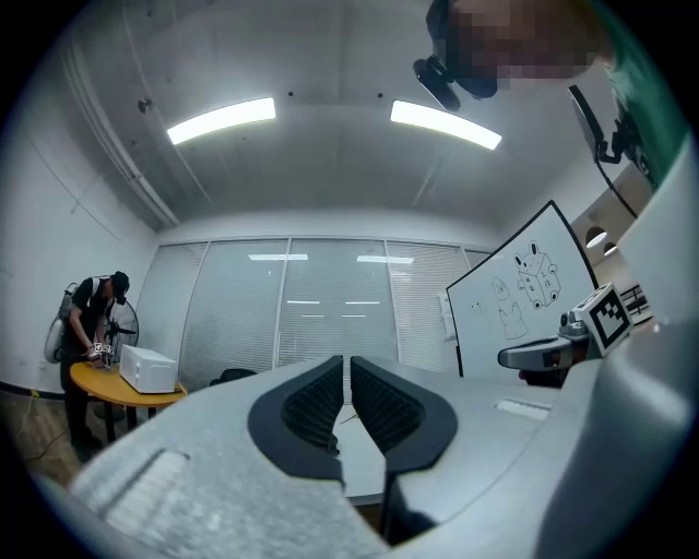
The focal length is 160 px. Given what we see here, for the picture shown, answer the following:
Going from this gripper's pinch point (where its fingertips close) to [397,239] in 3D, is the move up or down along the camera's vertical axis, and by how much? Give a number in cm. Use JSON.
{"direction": "up", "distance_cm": 51.3}

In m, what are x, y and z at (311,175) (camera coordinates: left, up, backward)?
(0.572, 1.600, -2.310)

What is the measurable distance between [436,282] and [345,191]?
5.772 ft

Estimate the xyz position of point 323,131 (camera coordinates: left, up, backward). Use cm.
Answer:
(32.8, 195.5, -176.8)

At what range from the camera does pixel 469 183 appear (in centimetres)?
230.3

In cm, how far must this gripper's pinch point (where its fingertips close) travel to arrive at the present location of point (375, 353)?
144.7

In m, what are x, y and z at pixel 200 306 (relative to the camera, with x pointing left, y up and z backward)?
(1.577, -0.313, -1.394)

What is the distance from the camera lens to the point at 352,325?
148.2 cm

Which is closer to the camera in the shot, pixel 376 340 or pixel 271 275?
pixel 376 340

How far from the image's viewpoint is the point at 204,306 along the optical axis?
55.18 inches

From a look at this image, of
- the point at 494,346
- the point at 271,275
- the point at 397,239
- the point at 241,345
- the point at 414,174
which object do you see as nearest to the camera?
the point at 494,346

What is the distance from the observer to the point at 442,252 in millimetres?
1955

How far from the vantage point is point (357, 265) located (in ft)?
5.76

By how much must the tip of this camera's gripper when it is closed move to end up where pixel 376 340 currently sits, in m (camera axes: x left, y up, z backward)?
(-0.248, -0.527, -1.332)

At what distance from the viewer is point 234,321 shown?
138.2cm

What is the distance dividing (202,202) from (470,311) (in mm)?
3789

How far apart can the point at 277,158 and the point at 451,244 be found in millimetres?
2772

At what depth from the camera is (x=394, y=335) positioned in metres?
1.47

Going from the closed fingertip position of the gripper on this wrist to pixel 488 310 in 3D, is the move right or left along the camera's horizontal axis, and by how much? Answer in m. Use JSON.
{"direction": "right", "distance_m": 1.033}

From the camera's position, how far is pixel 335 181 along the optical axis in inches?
93.56

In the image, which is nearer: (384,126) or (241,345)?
(241,345)

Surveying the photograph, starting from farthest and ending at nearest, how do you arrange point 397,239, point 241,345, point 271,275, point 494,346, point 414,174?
point 414,174
point 397,239
point 271,275
point 241,345
point 494,346

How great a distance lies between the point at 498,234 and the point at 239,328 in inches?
158.35

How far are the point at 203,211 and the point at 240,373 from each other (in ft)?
7.85

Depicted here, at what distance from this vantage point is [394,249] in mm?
1892

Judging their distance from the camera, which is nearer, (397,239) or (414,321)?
(414,321)

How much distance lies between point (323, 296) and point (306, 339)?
1.417 feet
